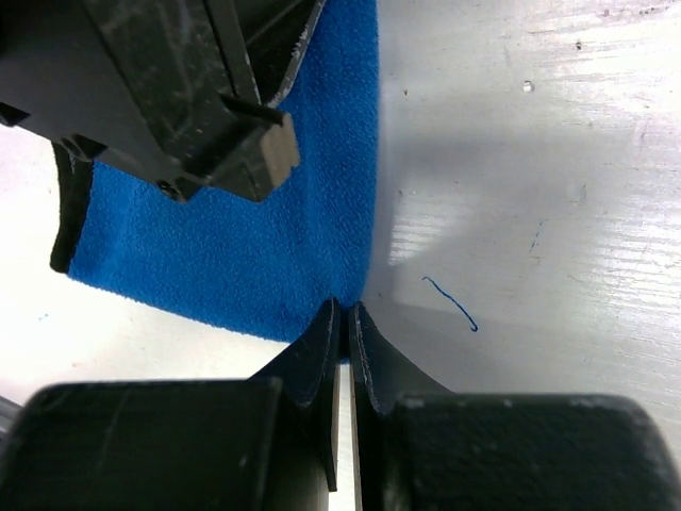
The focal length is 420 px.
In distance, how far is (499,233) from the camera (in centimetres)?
12.5

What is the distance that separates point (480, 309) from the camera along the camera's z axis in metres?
0.133

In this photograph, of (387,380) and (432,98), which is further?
(432,98)

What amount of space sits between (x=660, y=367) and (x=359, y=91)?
11.8 cm

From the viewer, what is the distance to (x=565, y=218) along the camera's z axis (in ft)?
0.380

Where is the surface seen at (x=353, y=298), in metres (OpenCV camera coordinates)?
(0.002, 0.013, 0.148)

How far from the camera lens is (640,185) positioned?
10.6 centimetres

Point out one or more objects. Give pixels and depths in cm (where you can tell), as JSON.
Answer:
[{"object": "small blue thread", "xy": [452, 301]}, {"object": "towel", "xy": [246, 245], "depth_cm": 15.8}]

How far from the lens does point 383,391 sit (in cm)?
7.4

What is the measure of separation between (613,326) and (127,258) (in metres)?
0.183

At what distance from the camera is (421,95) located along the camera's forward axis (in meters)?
0.125

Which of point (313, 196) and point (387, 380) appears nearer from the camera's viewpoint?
point (387, 380)

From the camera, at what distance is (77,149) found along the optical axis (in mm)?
66

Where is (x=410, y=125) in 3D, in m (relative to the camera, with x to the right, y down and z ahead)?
(0.019, -0.042, 0.129)

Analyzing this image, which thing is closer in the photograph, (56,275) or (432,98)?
(432,98)

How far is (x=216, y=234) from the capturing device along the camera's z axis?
0.162 metres

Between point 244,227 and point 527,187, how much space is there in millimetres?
98
